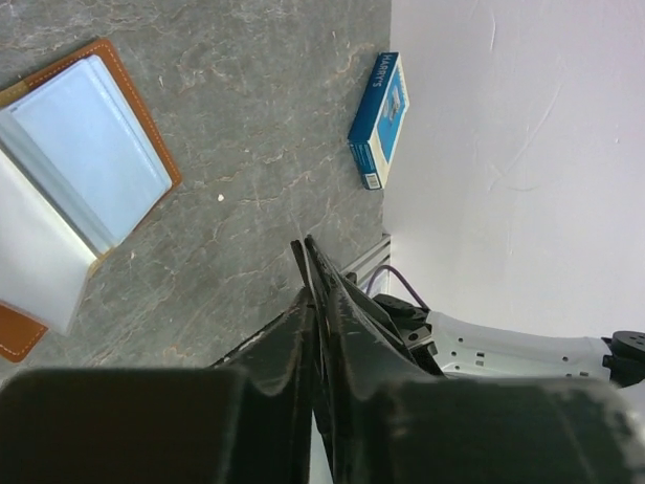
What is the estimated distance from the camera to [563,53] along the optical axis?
2.096 feet

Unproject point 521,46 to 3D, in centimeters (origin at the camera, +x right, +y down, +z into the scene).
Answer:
(32.5, -31.9, 65.9)

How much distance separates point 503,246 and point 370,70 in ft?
1.306

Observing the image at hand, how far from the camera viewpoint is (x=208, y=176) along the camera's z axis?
1.118 ft

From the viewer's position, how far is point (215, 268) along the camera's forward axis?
363mm

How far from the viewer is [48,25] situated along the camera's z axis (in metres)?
0.215

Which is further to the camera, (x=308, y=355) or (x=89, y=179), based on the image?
(x=89, y=179)

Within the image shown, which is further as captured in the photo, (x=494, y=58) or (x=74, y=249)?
(x=494, y=58)

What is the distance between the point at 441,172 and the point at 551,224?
0.212m

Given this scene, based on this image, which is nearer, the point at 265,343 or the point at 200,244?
the point at 265,343

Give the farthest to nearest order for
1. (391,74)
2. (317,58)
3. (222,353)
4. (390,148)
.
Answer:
(390,148) → (391,74) → (317,58) → (222,353)

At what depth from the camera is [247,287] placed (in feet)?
1.346

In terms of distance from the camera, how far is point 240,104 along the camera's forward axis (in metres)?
0.364

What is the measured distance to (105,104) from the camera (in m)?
0.238

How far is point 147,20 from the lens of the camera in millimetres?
268

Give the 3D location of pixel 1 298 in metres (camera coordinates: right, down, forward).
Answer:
(-0.149, 0.026, 0.190)

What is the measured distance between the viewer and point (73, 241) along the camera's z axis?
0.234 m

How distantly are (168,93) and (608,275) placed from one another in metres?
0.744

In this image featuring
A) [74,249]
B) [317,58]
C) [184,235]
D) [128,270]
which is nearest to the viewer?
[74,249]

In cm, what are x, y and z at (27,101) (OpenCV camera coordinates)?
(-14.4, -6.9, 20.0)

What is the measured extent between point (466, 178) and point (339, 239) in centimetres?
29.6

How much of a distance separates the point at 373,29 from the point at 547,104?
1.017ft

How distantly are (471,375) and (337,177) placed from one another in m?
0.549
